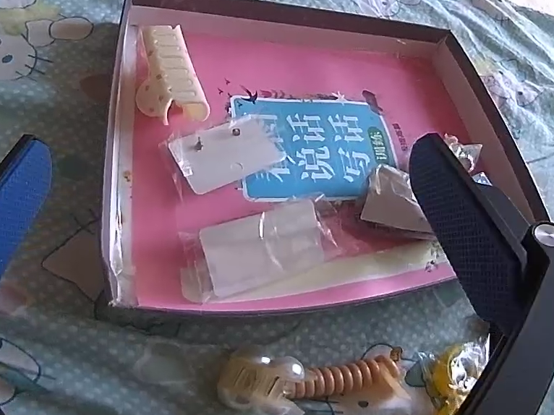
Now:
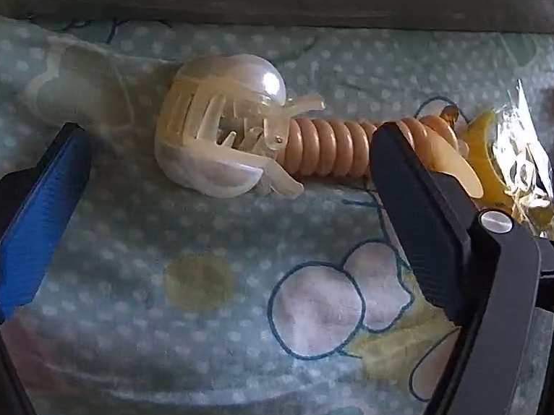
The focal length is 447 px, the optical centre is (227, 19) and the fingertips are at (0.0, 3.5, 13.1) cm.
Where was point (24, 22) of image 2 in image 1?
[128, 328]
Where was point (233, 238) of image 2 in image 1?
out of view
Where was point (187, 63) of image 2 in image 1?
[235, 350]
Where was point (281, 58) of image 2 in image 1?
[278, 336]
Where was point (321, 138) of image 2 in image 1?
[306, 381]
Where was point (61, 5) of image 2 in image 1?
[148, 318]
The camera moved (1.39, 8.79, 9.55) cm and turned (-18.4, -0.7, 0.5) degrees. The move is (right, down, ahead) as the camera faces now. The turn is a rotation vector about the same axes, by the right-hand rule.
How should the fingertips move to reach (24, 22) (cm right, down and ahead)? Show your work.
Same point in image 1: (128, 328)
Lens distortion: too large to triangulate
Estimated depth ~ 12.0 cm
Right of the camera ~ -5.9 cm
Down from the camera ~ 0.1 cm
From the fingertips = (right, down, depth) - fingertips = (-5.9, 0.1, 12.0) - (0.0, 3.5, 13.1) = (-5.9, -3.4, -1.1) cm
Between the fingers? no
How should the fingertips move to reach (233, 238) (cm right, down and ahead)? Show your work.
Same point in image 1: out of view, so can't triangulate
Estimated depth ~ 11.3 cm
Right of the camera ~ 0.2 cm
Down from the camera ~ 6.0 cm
From the fingertips = (right, down, depth) - fingertips = (0.2, 6.0, 11.3) - (0.0, 3.5, 13.1) = (0.2, 2.5, -1.8) cm
Between the fingers? no
